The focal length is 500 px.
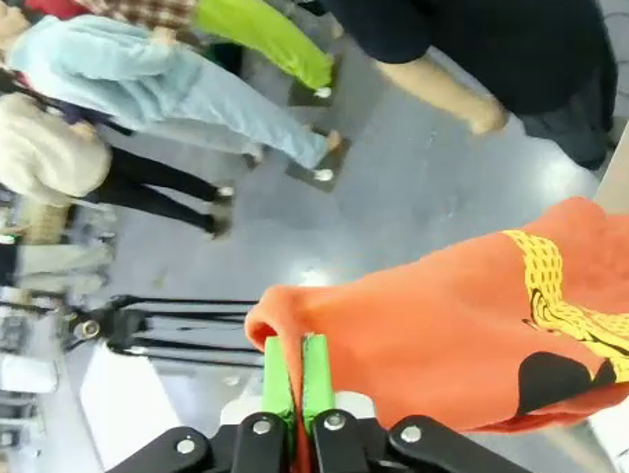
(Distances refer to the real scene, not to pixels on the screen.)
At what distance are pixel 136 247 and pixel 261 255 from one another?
154.9cm

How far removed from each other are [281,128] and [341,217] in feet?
1.683

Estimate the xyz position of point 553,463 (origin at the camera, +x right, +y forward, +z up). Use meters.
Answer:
(0.817, 1.456, -0.783)

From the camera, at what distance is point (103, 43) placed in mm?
1395

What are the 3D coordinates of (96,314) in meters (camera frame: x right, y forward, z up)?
(-0.473, 1.012, -0.174)

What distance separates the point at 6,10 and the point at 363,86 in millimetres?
1642

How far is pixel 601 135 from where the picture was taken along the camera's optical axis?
48.46 inches

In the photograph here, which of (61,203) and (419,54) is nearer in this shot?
(419,54)

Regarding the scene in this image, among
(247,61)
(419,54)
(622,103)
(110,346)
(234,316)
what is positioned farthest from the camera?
(247,61)

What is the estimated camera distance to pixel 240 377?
8.608 feet

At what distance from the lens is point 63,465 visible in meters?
4.439

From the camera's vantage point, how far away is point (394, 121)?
219.3cm

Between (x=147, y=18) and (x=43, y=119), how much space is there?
2.620 ft

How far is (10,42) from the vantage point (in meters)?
1.387

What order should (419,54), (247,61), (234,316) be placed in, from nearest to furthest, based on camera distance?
1. (419,54)
2. (234,316)
3. (247,61)

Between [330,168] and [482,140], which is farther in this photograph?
[330,168]

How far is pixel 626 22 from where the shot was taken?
1467 millimetres

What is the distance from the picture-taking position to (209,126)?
2.578 m

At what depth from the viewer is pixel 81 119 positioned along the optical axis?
2349 mm

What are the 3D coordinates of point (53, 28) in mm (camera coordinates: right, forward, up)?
(-850, 1376, 670)

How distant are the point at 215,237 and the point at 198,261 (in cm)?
21.1

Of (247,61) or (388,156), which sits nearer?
(388,156)

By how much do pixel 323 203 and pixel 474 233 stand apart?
0.829 metres
